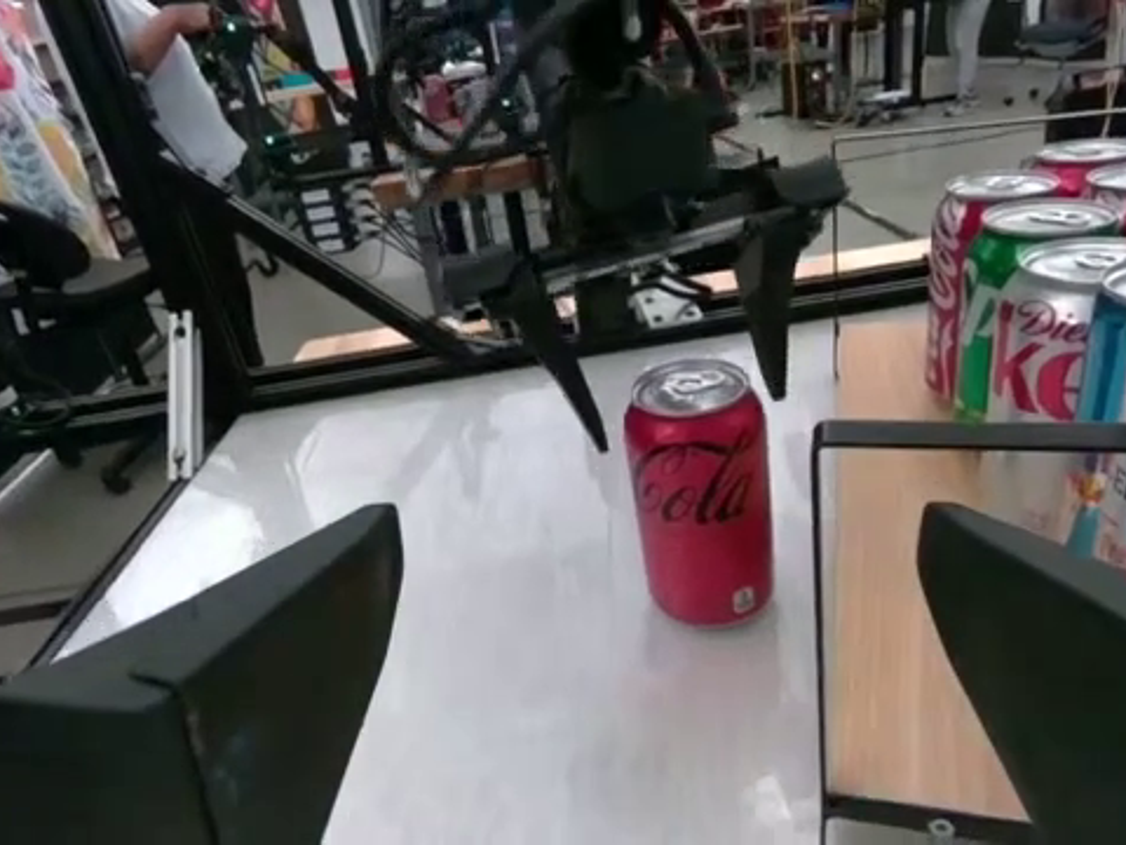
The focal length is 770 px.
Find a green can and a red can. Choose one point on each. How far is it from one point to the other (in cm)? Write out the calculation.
Green can: at (1033, 221), depth ~ 34.4 cm
Red can: at (695, 418), depth ~ 32.7 cm
Difference in the image plane ~ 18.0 cm
Depth difference = 34.4 - 32.7 = 1.7 cm
Total distance = sqrt(difference in the image plane**2 + depth difference**2) = sqrt(18.0**2 + 1.7**2) = 18.1 cm
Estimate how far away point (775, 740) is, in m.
0.33
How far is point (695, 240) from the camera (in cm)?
34.1
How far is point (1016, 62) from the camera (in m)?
4.47
